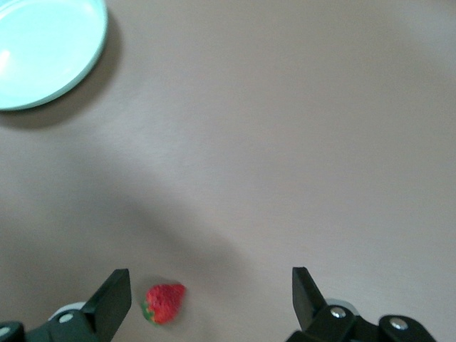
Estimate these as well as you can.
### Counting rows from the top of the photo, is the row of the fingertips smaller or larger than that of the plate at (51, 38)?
larger

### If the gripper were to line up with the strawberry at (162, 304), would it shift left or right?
left

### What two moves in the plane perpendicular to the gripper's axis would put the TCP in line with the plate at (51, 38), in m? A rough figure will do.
0.20 m to the left / 0.20 m up

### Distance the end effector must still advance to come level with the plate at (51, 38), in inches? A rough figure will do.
7 in

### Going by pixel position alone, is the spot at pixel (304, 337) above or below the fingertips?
below

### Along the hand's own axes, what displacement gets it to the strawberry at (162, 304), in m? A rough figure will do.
0.05 m to the left / 0.06 m down / 0.06 m forward

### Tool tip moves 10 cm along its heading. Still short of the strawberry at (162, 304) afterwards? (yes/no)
no

